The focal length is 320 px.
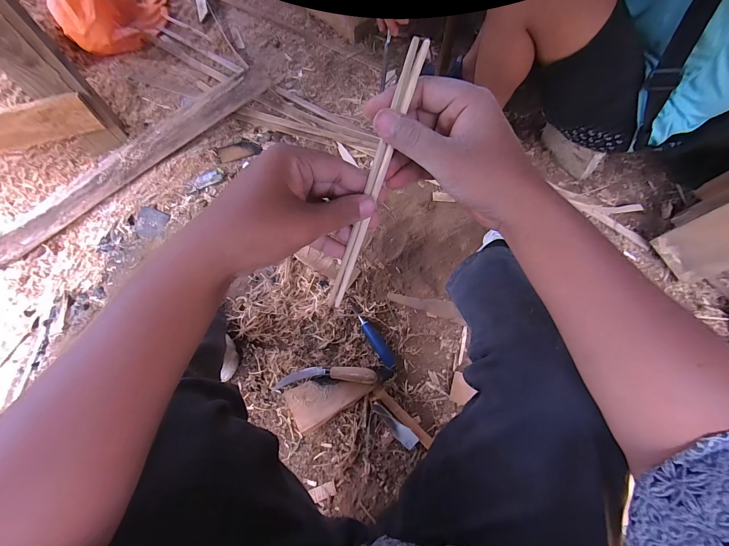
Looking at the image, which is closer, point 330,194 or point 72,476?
point 72,476

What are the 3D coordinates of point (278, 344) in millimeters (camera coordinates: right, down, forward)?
(-185, 154, 691)

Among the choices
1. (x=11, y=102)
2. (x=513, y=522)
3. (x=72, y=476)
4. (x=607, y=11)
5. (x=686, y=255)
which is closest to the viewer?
(x=72, y=476)

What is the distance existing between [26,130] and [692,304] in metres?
1.70

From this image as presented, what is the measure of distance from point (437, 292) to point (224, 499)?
55.9 centimetres

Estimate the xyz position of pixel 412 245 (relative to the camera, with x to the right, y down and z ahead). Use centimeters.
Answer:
(11.9, -6.8, 80.0)

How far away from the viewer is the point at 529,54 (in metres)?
0.56

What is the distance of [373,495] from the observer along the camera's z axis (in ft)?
1.82

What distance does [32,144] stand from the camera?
34.95 inches

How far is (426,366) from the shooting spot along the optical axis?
66.7cm

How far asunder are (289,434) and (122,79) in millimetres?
1180

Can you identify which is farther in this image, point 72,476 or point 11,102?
point 11,102

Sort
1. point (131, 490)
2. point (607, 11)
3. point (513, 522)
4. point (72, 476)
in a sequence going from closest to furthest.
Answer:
point (72, 476) < point (131, 490) < point (513, 522) < point (607, 11)

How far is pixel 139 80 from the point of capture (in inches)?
40.24

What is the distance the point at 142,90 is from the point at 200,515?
119.1 centimetres

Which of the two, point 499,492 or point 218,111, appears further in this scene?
point 218,111

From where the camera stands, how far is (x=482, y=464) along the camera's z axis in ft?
1.05

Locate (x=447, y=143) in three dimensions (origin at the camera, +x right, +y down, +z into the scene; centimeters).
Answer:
(5.7, -9.0, 22.2)

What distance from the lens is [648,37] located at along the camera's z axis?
0.57 meters

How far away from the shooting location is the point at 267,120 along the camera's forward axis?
3.091ft

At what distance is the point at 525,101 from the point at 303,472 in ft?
3.74

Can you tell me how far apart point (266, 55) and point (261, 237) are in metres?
1.19

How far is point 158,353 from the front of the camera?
203 mm
